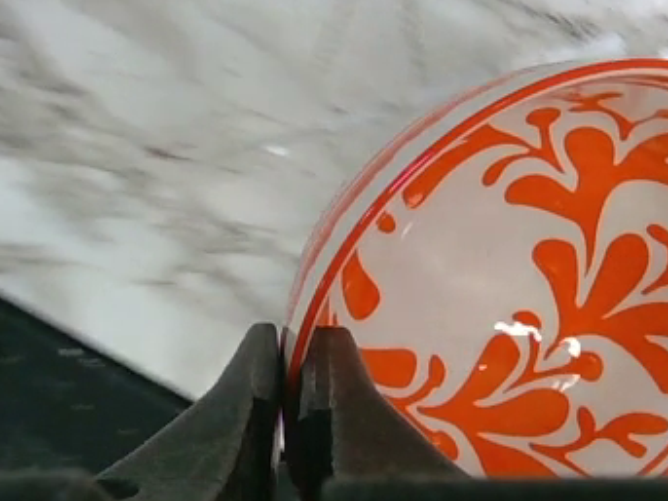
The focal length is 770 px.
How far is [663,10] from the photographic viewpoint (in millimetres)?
214

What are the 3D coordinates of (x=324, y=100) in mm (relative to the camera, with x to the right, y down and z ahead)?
(-3, -45, 233)

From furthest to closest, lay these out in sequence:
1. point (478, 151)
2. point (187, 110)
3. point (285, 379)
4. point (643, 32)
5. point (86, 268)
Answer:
point (86, 268) → point (187, 110) → point (643, 32) → point (478, 151) → point (285, 379)

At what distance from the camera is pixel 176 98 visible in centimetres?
23.7

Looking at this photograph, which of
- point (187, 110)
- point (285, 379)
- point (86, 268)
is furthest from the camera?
point (86, 268)

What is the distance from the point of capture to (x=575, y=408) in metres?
0.181

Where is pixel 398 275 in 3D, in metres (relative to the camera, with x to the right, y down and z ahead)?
(0.014, 0.005, 0.163)

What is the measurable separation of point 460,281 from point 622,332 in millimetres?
42

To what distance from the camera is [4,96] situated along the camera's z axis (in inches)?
9.57

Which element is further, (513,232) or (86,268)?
(86,268)

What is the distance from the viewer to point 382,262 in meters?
0.160

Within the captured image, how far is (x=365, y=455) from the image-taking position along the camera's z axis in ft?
0.277

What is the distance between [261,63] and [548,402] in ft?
0.418

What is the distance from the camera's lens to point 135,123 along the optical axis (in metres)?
0.241

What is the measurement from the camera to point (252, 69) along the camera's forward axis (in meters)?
0.232

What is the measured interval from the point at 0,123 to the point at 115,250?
5.4 cm

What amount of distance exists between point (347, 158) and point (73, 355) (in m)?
0.121

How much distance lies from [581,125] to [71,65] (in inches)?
6.18

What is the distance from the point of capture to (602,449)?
181 millimetres

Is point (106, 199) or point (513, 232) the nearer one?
point (513, 232)

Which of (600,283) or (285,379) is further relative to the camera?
(600,283)

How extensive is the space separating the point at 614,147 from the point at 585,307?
0.123ft

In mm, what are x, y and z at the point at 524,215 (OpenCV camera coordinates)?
(42, -8, 167)
